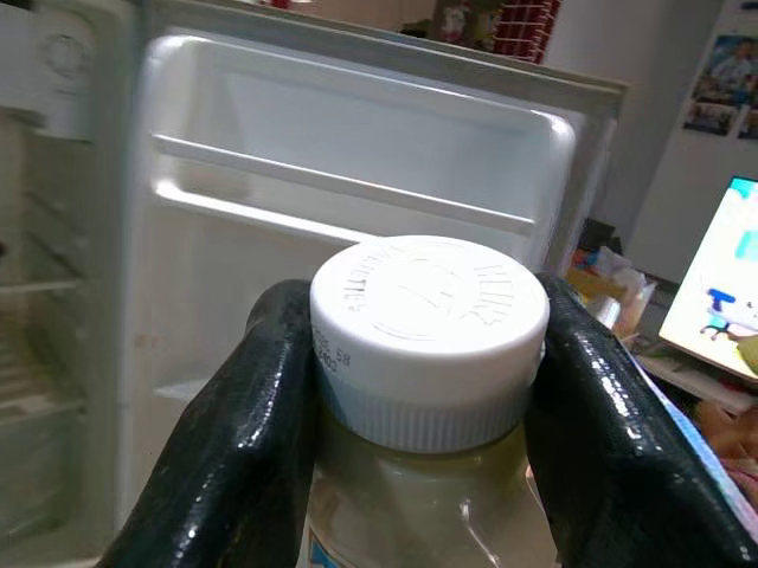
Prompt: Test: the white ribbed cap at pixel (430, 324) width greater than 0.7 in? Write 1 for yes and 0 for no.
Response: 1

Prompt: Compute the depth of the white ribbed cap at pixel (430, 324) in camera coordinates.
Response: 2.6 in

